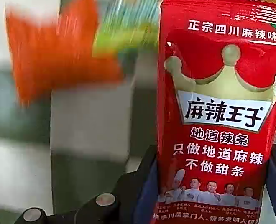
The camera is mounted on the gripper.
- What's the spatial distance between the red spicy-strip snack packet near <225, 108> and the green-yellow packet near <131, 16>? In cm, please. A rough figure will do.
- Approx. 14 centimetres.
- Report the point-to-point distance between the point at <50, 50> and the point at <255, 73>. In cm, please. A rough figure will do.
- Approx. 17 centimetres.
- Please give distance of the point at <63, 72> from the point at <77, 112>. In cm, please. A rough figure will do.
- Approx. 4 centimetres.
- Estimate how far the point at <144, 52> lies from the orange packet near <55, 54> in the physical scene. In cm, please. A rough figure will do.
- Approx. 8 centimetres.
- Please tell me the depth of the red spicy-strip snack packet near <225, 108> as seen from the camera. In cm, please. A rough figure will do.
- Approx. 10 centimetres.
